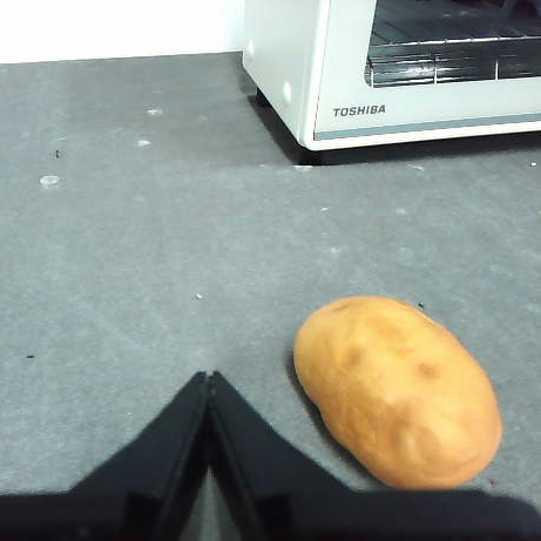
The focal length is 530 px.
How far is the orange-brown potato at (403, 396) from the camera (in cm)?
20.5
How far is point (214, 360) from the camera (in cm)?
27.3
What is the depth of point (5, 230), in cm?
36.7
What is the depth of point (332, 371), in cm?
21.6
